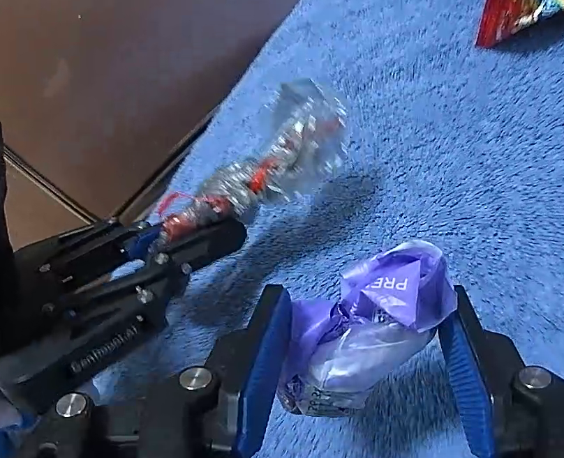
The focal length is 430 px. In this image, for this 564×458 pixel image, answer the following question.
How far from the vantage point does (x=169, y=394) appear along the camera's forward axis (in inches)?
3.00

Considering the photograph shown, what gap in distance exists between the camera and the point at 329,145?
198 millimetres

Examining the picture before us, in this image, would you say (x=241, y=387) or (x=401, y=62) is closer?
(x=241, y=387)

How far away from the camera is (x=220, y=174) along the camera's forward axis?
0.723 ft

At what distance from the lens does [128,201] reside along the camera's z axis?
20.88 inches

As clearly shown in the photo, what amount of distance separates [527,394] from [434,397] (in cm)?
9.2

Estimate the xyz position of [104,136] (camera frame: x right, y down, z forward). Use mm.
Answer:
(-213, -102, 470)

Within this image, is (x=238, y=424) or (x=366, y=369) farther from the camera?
(x=366, y=369)

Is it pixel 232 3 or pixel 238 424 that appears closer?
pixel 238 424

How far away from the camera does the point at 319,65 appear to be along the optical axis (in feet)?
1.085

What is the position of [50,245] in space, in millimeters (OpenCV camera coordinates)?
(-140, 12, 231)

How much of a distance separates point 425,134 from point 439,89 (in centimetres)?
3.5

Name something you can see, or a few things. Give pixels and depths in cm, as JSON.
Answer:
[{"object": "purple wrapper", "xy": [371, 317], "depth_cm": 9.8}]

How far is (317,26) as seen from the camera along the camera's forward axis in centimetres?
37.3

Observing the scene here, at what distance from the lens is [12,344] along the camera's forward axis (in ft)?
0.488

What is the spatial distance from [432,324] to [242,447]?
5.1 centimetres

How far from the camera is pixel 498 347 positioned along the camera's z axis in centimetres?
8.2

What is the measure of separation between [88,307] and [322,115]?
0.139 m
